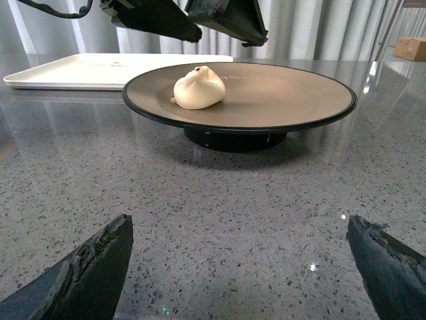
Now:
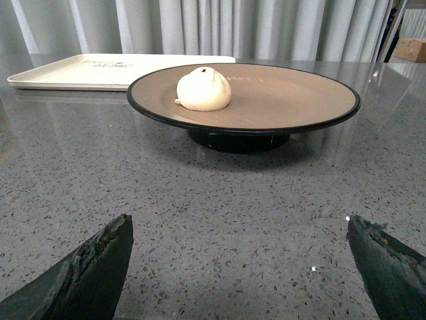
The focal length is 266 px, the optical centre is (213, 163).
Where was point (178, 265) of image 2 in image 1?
[173, 264]
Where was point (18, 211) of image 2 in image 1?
[13, 211]
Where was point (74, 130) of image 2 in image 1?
[70, 130]
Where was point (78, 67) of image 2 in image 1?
[75, 67]
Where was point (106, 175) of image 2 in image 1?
[102, 174]
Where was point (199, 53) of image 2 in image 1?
[196, 52]
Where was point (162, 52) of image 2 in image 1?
[160, 51]
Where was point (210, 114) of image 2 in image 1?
[206, 113]
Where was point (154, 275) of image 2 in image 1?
[148, 275]
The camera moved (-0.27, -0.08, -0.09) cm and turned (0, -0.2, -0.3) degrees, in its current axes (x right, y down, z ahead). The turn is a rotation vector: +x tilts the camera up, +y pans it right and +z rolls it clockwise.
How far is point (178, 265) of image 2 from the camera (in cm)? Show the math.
Same point in image 1: (173, 264)
Lens distortion: small
Without the rotation = (173, 264) rotated by (0, 0.2, 0.3) degrees = (173, 264)
Disparity in x = 173 − 178 = -5 px, too small to triangulate
Depth ≈ 14.3 cm
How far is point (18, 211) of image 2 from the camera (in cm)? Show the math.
Same point in image 1: (13, 211)
Lens distortion: small
Without the rotation = (13, 211) rotated by (0, 0.2, 0.3) degrees = (14, 210)
Disparity in x = 14 − 18 = -4 px, too small to triangulate
Depth ≈ 18.2 cm
